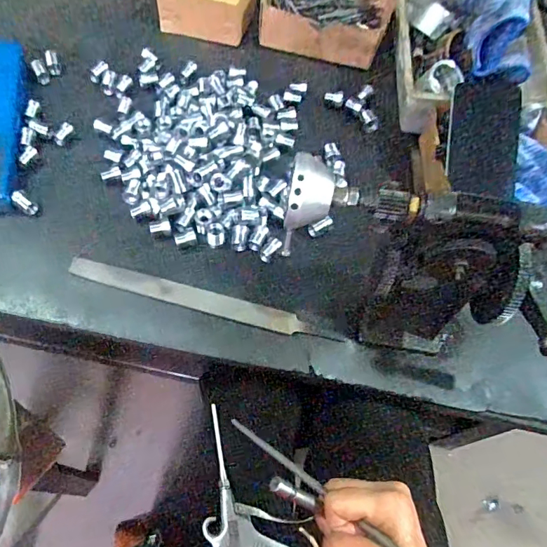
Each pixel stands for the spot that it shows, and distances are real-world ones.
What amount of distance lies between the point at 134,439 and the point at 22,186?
0.632m

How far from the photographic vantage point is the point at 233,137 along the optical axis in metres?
0.530

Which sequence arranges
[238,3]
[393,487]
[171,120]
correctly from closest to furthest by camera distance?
[393,487] → [171,120] → [238,3]

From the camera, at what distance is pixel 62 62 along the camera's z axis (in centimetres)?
62.1

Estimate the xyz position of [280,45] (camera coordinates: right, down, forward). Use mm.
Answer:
(2, -302, 664)

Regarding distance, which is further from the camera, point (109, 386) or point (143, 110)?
point (109, 386)

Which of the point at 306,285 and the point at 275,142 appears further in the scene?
the point at 275,142

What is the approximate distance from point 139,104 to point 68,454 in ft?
2.358

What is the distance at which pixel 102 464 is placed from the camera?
0.887 m

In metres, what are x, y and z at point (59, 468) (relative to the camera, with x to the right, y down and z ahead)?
(-0.465, 0.422, 0.849)

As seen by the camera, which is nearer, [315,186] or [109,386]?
[315,186]

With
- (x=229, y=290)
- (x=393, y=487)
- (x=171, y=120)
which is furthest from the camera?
(x=171, y=120)

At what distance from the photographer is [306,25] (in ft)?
2.140

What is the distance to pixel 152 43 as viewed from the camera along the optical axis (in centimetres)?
65.9

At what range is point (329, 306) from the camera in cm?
46.9

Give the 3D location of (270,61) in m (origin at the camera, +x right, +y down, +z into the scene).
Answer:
(-0.012, -0.291, 0.681)

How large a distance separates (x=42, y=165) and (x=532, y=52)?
60.4cm

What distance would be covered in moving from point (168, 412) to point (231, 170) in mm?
646

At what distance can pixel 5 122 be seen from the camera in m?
0.539

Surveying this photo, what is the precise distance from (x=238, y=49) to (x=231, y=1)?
55mm

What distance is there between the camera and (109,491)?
0.870 m

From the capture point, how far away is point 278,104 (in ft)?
2.023

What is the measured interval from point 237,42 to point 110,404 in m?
0.737
